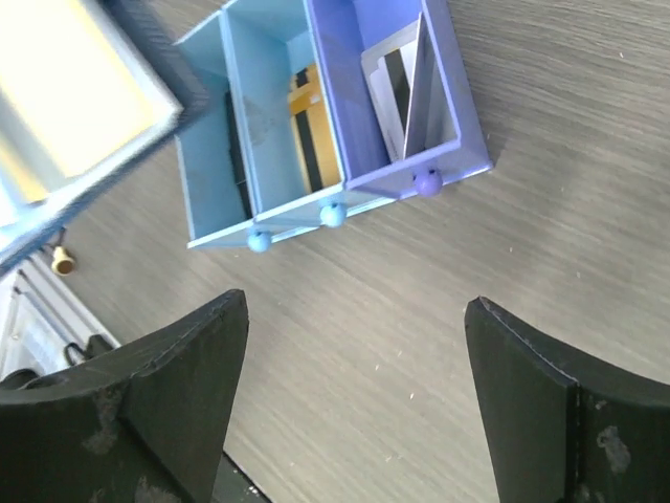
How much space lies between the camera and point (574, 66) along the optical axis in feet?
0.890

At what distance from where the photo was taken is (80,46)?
14.5 cm

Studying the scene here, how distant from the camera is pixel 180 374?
0.320 ft

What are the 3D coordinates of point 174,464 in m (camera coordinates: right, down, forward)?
(-0.033, 0.044, 0.095)

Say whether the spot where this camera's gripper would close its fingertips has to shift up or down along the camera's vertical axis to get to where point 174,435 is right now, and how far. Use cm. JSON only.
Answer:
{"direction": "down", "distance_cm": 2.0}

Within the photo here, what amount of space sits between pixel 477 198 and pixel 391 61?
0.379 ft

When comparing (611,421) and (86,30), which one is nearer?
(611,421)

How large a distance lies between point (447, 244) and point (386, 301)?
6.5cm

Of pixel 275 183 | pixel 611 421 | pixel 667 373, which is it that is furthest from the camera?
pixel 275 183

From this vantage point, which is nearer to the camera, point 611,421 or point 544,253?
point 611,421

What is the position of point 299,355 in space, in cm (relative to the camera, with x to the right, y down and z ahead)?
(-3.0, 9.0, 39.5)

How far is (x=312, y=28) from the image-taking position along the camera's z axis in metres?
0.290

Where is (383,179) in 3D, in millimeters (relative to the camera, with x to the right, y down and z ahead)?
(29, -43, 269)

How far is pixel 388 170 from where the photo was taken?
260mm

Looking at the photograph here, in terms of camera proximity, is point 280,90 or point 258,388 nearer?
point 280,90

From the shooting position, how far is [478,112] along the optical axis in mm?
306

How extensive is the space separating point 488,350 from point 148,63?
139mm

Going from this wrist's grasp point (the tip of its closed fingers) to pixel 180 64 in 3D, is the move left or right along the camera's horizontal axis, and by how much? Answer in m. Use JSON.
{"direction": "left", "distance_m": 0.059}

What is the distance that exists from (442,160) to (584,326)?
0.135 m

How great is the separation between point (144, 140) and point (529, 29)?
25.7 centimetres

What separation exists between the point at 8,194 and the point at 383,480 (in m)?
0.311

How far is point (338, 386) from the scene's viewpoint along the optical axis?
14.66 inches

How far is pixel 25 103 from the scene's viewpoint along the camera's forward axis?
0.493 feet

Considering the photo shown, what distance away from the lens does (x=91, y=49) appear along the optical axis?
0.145 meters

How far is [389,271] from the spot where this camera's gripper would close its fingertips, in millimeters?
199

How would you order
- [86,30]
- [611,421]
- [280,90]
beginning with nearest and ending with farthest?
[611,421], [86,30], [280,90]

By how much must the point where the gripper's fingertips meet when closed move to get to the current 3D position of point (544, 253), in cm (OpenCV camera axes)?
(12.8, -1.6, 13.2)
